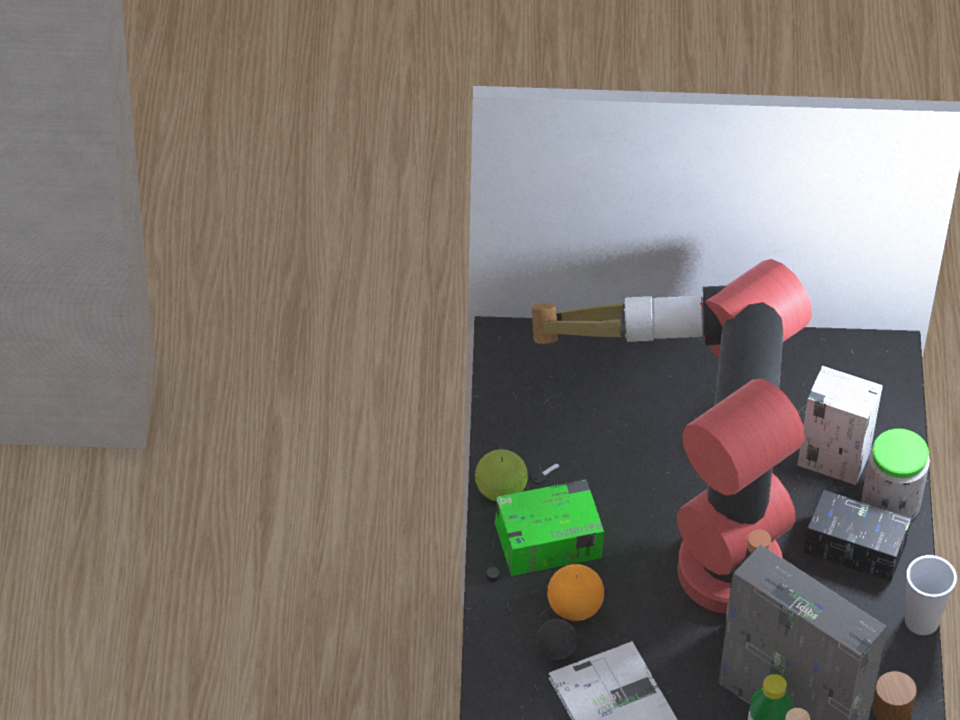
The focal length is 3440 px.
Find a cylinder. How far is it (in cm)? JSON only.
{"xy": [894, 697], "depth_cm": 458.9}
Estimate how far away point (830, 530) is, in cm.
474.3
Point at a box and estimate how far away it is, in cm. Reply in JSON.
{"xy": [549, 527], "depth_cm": 473.3}
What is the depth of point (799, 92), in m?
6.366
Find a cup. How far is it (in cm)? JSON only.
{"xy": [928, 593], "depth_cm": 471.4}
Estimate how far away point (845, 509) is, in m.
4.766
